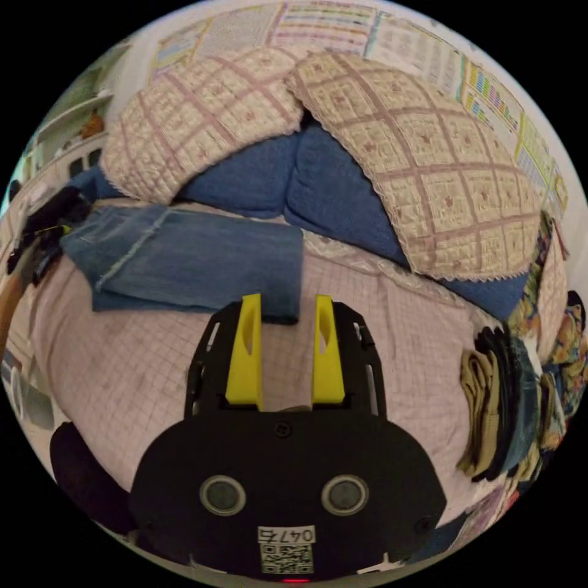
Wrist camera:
How far back from the lens is the spot at pixel column 329, row 261? Tell me briefly.
Somewhere near 514 mm.
Under 800 mm from the camera, the spot at pixel column 401, row 313? Answer yes or no.
Yes
I'd like to know the distance between the spot at pixel column 211, row 284 and the spot at pixel column 270, row 276. Tell me briefly.
I get 138 mm.
distance from the spot at pixel column 329, row 282 to the spot at pixel column 240, row 155? Tell me briefly.
Around 519 mm, point to point.
Quick one: depth of the spot at pixel column 211, row 284? Tell me briefly.
Somewhere near 362 mm.
Give me the range from the camera to the spot at pixel column 270, row 276. Tell me briefly.
I'd estimate 404 mm.
Please tell me the depth of the spot at pixel column 431, row 220 as seen from the camera. Tell me briefly.
It's roughly 410 mm from the lens.
